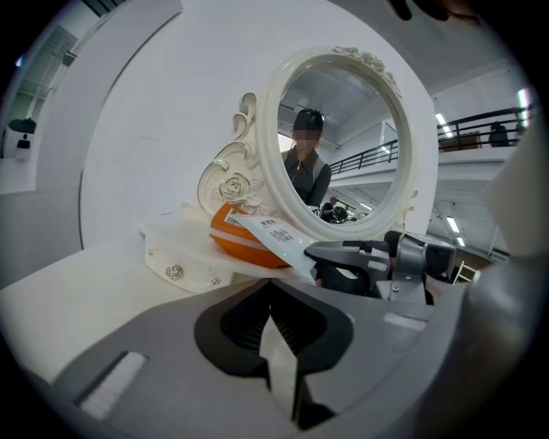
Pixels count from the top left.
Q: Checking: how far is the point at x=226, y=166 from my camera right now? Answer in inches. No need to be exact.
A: It's 10 in away.
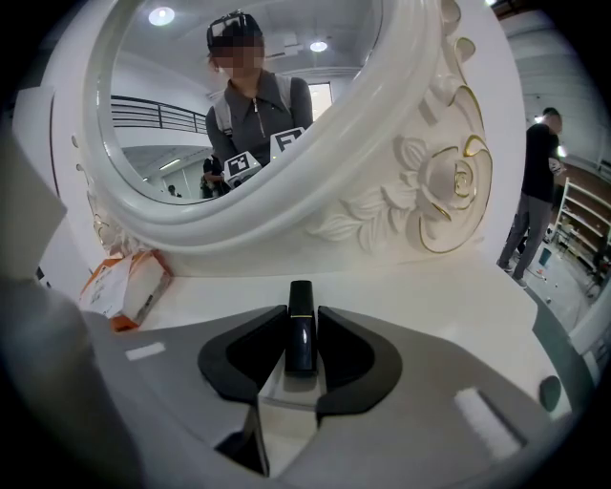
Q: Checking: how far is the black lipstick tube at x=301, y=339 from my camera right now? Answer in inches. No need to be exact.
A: It's 4 in away.
